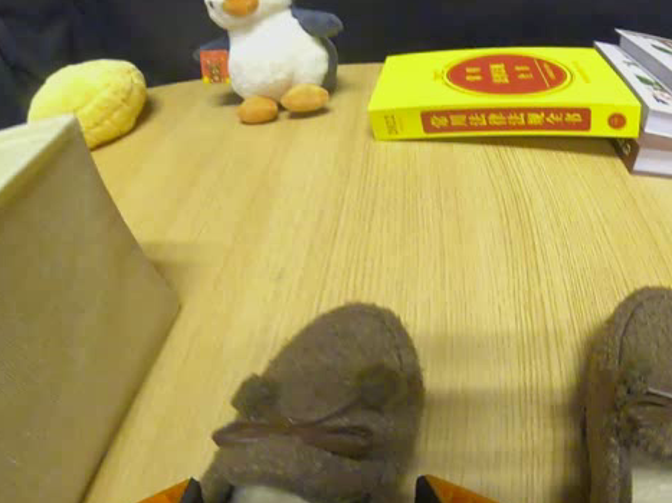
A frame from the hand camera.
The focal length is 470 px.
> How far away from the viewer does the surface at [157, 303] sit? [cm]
30.5 cm
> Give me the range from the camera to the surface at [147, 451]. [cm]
24.6 cm
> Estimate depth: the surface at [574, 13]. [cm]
54.0 cm
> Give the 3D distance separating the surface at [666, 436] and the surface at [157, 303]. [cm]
31.0 cm
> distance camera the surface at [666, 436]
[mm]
147 mm
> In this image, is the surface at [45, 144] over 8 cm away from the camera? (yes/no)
yes
